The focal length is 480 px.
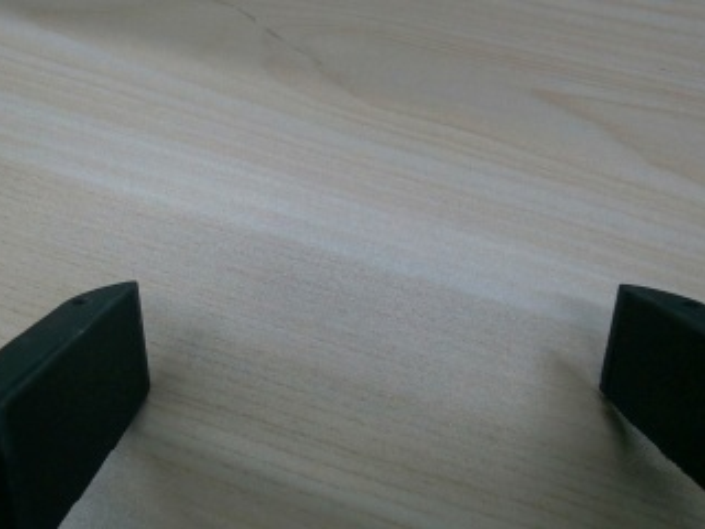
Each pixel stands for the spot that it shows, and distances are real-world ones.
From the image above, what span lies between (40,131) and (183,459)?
0.122 meters

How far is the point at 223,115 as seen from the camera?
166 mm

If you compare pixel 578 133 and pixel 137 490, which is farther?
pixel 578 133

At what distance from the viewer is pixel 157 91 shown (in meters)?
0.169

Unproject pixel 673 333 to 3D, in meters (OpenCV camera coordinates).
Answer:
(0.054, 0.012, 0.083)

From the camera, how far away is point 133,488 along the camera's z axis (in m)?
0.112

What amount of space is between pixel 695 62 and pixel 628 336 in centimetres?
15.7

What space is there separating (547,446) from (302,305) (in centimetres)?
7.4

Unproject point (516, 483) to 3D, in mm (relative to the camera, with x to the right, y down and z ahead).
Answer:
(40, 54, 120)

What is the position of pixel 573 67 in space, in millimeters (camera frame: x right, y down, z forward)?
(85, -76, 187)

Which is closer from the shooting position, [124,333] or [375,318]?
[124,333]

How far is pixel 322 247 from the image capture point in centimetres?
14.5

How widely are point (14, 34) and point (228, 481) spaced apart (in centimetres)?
18.6

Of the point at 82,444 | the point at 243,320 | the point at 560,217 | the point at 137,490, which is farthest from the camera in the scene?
the point at 560,217

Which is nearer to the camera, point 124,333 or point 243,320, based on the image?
point 124,333

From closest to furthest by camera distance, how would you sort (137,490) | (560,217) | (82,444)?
(82,444) → (137,490) → (560,217)

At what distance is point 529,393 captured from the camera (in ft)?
0.425

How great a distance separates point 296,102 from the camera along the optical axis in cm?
17.1

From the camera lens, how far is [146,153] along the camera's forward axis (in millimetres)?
157

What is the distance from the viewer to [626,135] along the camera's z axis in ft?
0.566

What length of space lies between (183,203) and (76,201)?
3.4 cm

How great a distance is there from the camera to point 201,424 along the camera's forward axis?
0.121m

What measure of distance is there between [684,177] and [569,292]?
65mm
